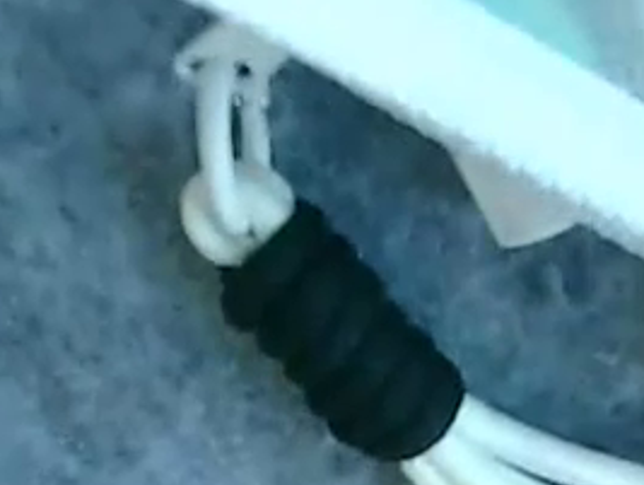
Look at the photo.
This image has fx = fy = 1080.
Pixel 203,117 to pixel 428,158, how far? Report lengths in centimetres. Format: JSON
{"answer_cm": 3}
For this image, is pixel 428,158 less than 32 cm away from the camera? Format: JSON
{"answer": true}
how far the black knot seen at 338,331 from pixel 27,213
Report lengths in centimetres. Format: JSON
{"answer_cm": 4}
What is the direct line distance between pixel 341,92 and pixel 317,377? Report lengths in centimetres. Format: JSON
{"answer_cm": 3}
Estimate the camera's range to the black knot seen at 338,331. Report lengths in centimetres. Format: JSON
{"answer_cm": 13}
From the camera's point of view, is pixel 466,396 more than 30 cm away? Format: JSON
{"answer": false}
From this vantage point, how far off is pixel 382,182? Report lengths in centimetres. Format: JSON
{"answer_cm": 14}
